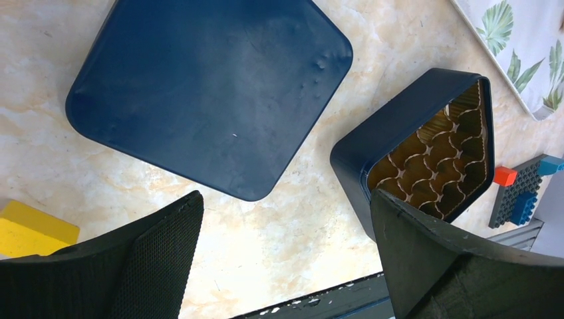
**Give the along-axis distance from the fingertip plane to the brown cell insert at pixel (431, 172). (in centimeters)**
Around 13.0 centimeters to go.

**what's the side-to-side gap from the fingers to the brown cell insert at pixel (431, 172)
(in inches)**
6.9 inches to the right, roughly.

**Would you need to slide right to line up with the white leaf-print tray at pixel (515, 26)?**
yes

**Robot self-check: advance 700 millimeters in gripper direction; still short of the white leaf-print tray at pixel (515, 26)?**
no

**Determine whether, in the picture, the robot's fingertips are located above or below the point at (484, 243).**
In the picture, the robot's fingertips are above the point at (484, 243).

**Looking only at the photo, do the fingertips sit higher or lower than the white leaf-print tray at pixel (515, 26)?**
In the photo, the fingertips appear lower than the white leaf-print tray at pixel (515, 26).

